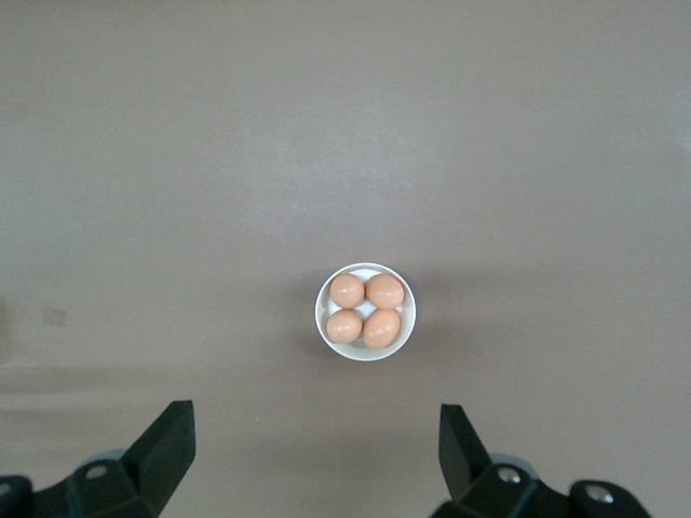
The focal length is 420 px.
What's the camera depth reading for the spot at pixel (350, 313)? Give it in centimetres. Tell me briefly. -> Maybe 50.2 centimeters.
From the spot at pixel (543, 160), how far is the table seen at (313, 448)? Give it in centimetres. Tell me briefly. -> approx 48.4 centimeters
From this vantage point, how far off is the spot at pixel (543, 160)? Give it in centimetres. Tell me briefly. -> I'd estimate 52.1 centimeters.
